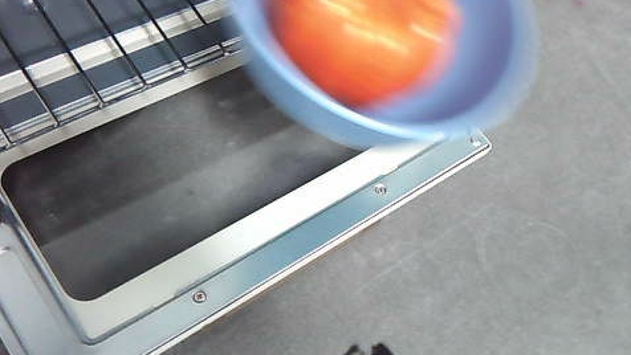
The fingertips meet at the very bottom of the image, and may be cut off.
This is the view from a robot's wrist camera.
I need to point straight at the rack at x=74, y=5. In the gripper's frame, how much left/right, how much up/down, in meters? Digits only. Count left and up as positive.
+0.186, +0.064
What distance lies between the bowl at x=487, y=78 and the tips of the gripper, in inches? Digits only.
7.0
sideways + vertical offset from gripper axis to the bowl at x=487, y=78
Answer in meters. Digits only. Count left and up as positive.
-0.054, +0.036
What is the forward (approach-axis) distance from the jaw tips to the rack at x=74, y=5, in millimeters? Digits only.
291
